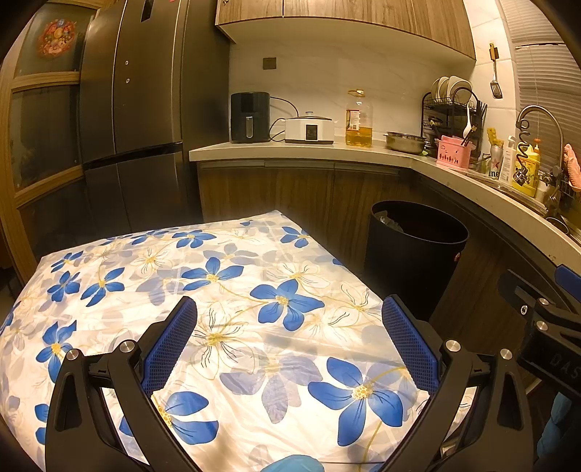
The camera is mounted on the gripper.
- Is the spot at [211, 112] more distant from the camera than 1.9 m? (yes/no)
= no
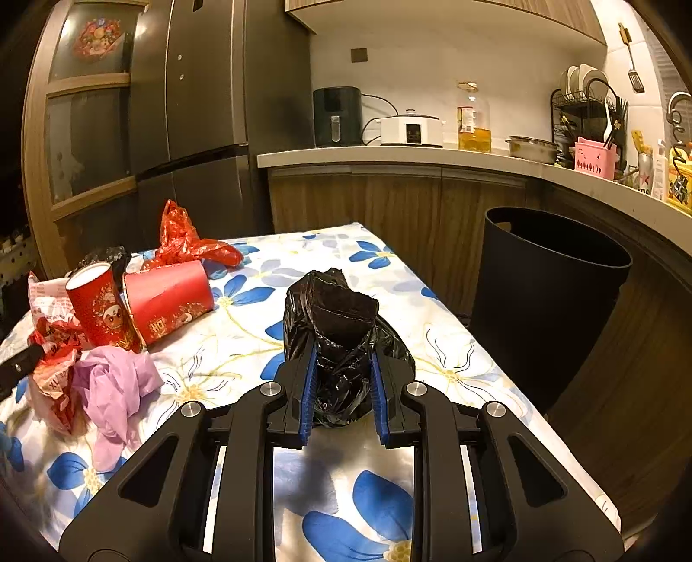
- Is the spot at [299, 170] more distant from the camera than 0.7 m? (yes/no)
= yes
